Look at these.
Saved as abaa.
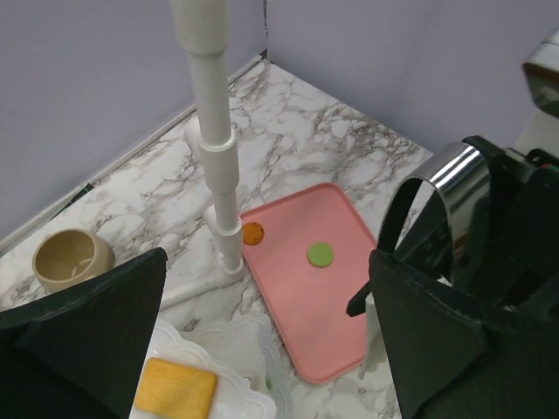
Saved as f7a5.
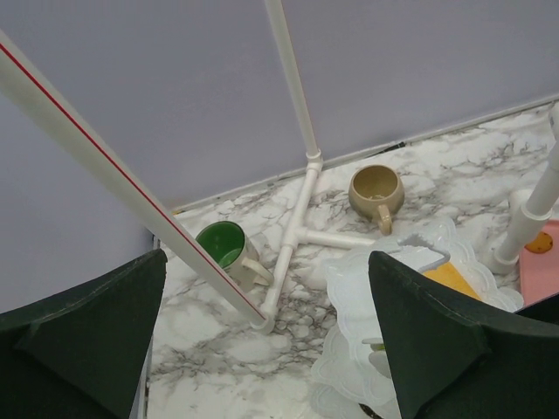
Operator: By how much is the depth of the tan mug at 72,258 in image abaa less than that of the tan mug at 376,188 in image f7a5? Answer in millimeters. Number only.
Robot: 142
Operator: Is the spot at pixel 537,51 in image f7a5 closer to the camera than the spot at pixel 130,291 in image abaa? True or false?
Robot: False.
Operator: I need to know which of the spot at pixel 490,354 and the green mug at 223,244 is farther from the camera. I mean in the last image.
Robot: green mug at 223,244
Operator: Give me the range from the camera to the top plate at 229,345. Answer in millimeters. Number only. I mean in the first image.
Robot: 372
